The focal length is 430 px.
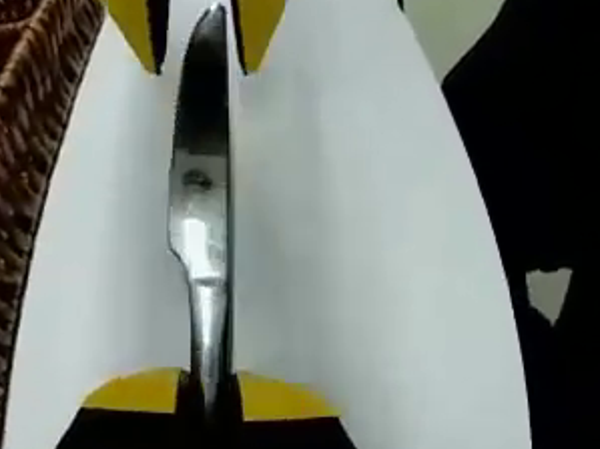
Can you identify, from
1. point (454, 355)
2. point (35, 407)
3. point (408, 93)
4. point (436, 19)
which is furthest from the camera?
point (436, 19)

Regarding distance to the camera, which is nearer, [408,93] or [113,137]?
[113,137]

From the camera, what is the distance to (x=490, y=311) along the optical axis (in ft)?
0.520

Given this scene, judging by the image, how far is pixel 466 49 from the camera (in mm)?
1422

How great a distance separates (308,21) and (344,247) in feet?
0.475

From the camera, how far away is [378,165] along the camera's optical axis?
186 millimetres

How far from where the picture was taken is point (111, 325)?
137mm

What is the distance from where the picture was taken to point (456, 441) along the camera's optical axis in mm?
133

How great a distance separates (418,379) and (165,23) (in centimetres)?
16.1

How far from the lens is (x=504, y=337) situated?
0.154 m

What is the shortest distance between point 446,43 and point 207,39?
1.521m

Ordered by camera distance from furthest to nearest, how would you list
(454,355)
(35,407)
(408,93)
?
(408,93) → (454,355) → (35,407)

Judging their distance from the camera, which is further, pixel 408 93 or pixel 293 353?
pixel 408 93

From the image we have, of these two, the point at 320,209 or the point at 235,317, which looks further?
the point at 320,209

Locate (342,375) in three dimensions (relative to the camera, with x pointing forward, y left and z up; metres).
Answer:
(0.141, -0.016, -0.053)

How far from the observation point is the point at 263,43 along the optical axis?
0.456ft

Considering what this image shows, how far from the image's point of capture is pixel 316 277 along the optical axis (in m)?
0.157

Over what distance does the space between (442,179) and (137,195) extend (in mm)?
134

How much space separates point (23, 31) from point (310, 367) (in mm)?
180

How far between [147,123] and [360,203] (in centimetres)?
10.2

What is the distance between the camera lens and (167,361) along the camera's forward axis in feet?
0.444

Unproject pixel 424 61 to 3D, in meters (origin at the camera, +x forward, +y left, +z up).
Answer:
(0.226, -0.075, 0.091)

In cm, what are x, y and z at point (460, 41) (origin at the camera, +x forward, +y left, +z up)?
(143.9, -64.6, 66.6)
